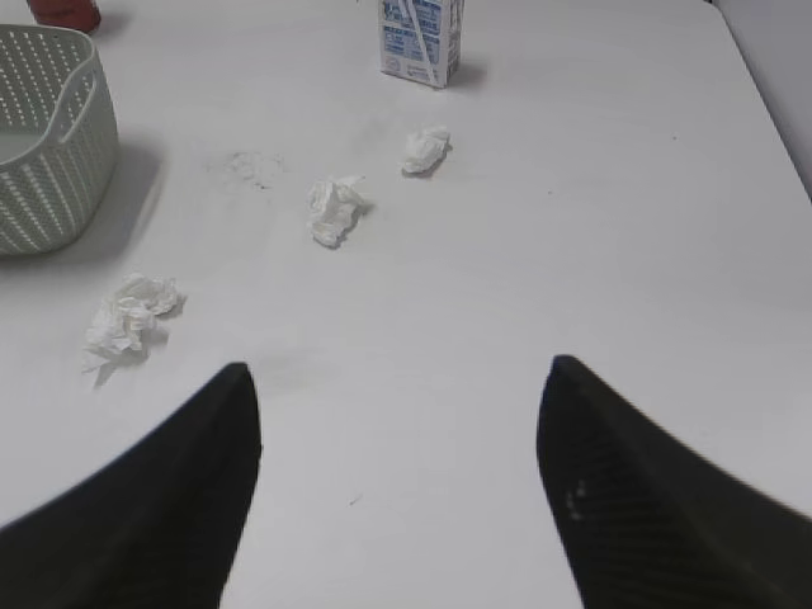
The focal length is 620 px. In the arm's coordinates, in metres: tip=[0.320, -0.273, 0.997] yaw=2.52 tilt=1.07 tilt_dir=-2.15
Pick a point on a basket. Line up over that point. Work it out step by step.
Basket: pixel (57, 119)
Spot straight below the gripper: (430, 607)
Offset right in the image: about -0.201 m
Offset up in the image: about 0.241 m
Image right, in the arm's axes = (cos(yaw), sin(yaw)) = (cos(2.52), sin(2.52)) = (-0.813, 0.582)
Image up, in the arm's axes = (-sin(yaw), cos(yaw)) = (-0.582, -0.813)
Move = offset right * image right + offset up * image up = -0.201 * (-0.813, 0.582) + 0.241 * (-0.582, -0.813) = (0.023, -0.313) m
Target = tip + move = (0.320, -0.273) + (0.023, -0.313) = (0.343, -0.586) m
Distance to move = sqrt(0.023^2 + (-0.313)^2) = 0.314 m
Lined up before the move (within 0.02 m)? 0.314 >= 0.02, so no
